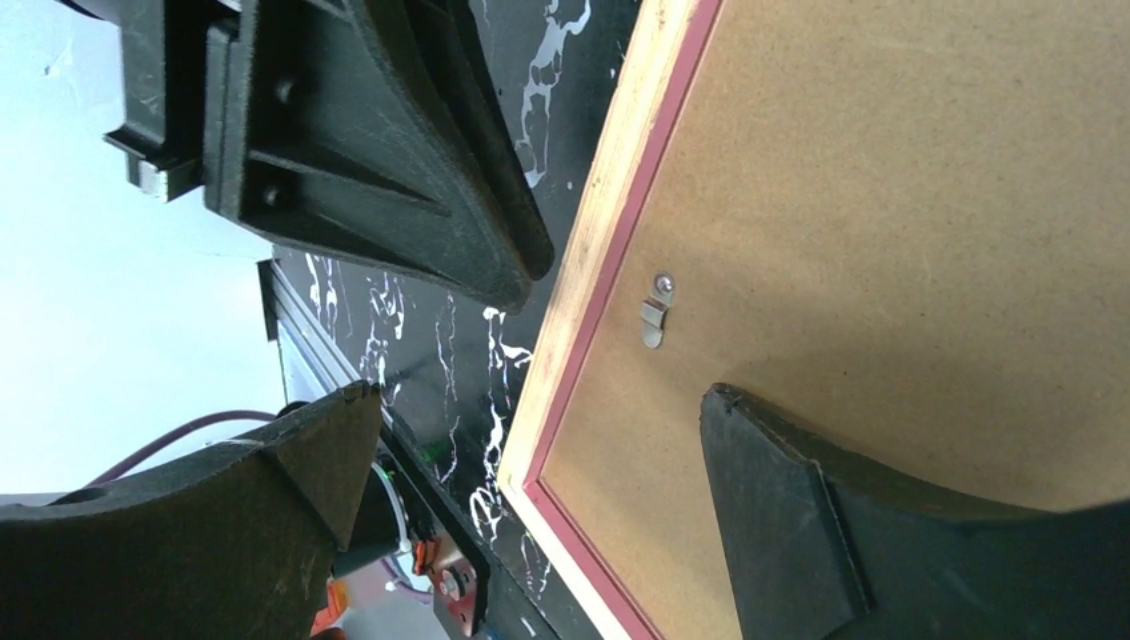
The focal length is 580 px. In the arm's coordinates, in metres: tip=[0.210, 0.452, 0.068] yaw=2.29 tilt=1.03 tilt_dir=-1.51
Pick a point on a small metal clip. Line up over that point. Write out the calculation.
Small metal clip: pixel (653, 312)
Going straight down, the gripper lands at: (642, 360)
Offset right in the image ≈ 0.005 m
Offset up in the image ≈ 0.016 m
Image right, in the arm's axes = (cos(yaw), sin(yaw)) = (cos(2.29), sin(2.29)) = (-0.659, 0.752)
Image up, in the arm's axes = (-sin(yaw), cos(yaw)) = (-0.752, -0.659)
Move = offset right * image right + offset up * image up = 0.005 * (-0.659, 0.752) + 0.016 * (-0.752, -0.659) = (-0.015, -0.007) m
New position = tip + move = (0.210, 0.452) + (-0.015, -0.007) = (0.195, 0.445) m
Length of the move = sqrt((-0.015)^2 + (-0.007)^2) = 0.017 m
Lined up to begin with (within 0.02 m)? 0.017 < 0.02, so yes
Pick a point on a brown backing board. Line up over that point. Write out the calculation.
Brown backing board: pixel (884, 226)
Going straight down, the gripper lands at: (642, 360)
Offset right in the image ≈ 0.061 m
Offset up in the image ≈ 0.047 m
Image right, in the arm's axes = (cos(yaw), sin(yaw)) = (cos(2.29), sin(2.29)) = (-0.659, 0.752)
Image up, in the arm's axes = (-sin(yaw), cos(yaw)) = (-0.752, -0.659)
Move = offset right * image right + offset up * image up = 0.061 * (-0.659, 0.752) + 0.047 * (-0.752, -0.659) = (-0.076, 0.015) m
New position = tip + move = (0.210, 0.452) + (-0.076, 0.015) = (0.134, 0.467) m
Length of the move = sqrt((-0.076)^2 + 0.015^2) = 0.077 m
Lined up to begin with (within 0.02 m)? 0.077 >= 0.02, so no
